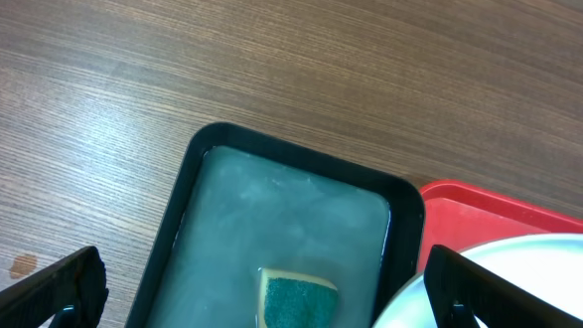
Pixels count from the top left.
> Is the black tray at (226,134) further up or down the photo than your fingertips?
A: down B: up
B: up
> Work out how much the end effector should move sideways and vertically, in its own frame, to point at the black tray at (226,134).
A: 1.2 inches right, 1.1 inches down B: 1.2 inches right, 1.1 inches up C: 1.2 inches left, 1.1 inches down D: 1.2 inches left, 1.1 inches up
C: 1.2 inches left, 1.1 inches down
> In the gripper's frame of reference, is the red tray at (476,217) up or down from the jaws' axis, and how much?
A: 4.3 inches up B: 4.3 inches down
B: 4.3 inches down
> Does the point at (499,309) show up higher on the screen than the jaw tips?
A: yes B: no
B: no
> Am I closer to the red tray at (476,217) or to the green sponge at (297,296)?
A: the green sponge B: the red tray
A: the green sponge
